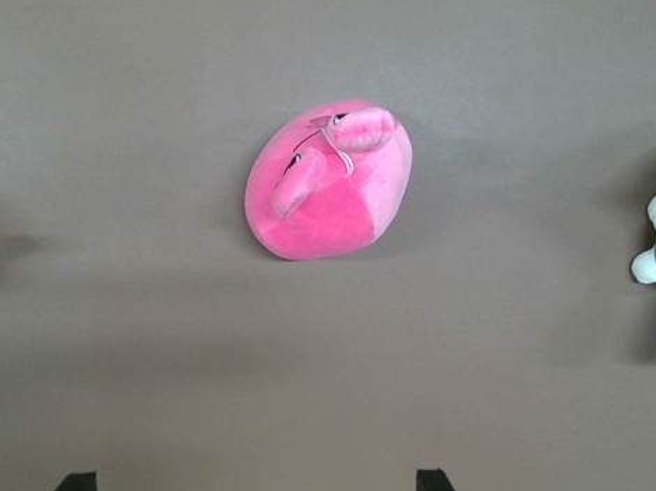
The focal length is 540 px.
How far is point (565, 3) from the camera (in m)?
0.601
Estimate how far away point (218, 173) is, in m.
0.638
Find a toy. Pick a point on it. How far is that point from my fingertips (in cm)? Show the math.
Where the fingertips would meet: pixel (258, 479), depth ≈ 16.4 cm
Toy: pixel (328, 179), depth ≈ 48.0 cm
Ahead = object depth − fingertip depth = 48.0 − 16.4 = 31.6 cm
Right of the fingertips ≈ 4.2 cm
Down from the fingertips ≈ -15.2 cm
Distance = √(ahead² + right² + down²) = √(31.6² + 4.2² + (-15.2)²) = 35.3 cm
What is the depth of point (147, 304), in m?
0.667
